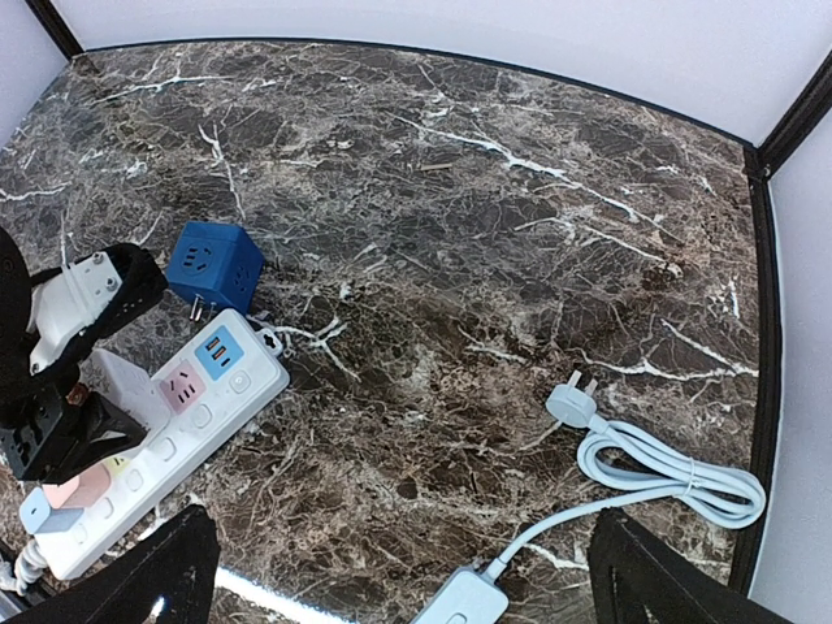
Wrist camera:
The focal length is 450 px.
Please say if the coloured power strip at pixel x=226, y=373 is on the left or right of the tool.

Left

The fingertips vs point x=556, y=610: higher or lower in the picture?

Higher

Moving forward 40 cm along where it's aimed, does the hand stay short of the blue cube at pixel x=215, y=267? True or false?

False

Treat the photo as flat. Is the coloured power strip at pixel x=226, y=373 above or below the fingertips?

Above

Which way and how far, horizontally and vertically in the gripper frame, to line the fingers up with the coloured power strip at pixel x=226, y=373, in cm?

Left by 13.8 cm, down by 9.5 cm

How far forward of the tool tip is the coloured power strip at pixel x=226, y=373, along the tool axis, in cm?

21.0 cm

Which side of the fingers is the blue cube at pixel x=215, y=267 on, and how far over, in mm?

Left by 148 mm

